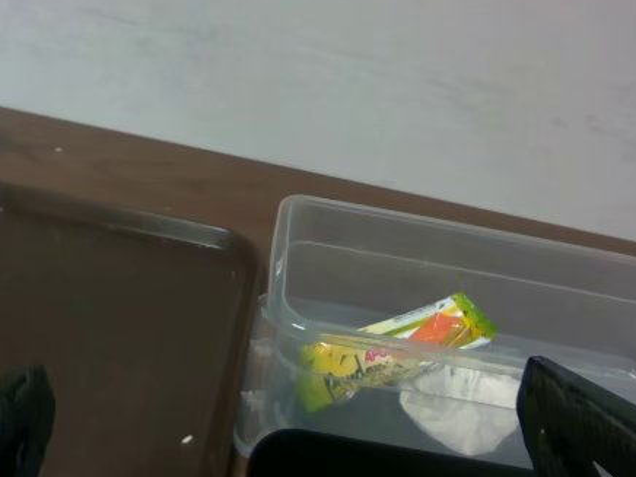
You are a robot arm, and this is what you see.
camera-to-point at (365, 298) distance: 38 centimetres.
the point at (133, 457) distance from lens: 24 centimetres.
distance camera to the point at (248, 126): 60 centimetres.
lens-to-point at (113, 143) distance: 56 centimetres.
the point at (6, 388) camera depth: 8 centimetres.
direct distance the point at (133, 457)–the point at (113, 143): 42 centimetres.
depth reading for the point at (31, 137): 52 centimetres.
